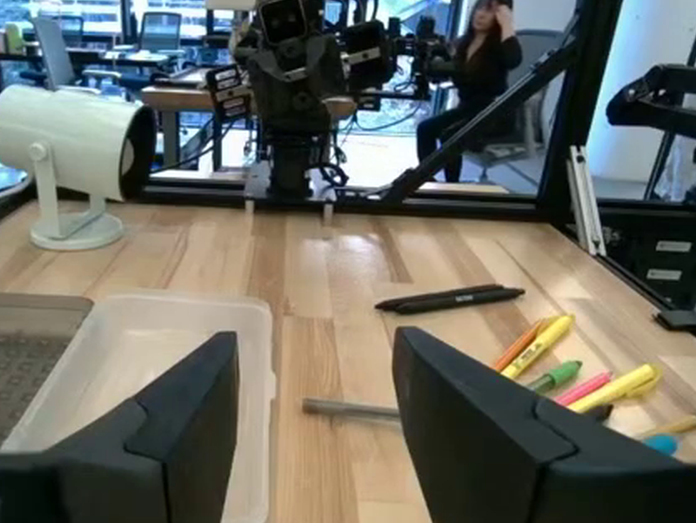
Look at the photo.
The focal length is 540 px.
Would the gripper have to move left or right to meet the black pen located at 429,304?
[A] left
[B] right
B
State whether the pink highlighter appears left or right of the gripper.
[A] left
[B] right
B
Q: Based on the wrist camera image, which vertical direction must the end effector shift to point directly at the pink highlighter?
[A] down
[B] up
A
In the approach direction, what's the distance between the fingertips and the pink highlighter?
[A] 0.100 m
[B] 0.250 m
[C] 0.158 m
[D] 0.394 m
B
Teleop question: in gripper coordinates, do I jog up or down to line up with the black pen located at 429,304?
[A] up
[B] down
B
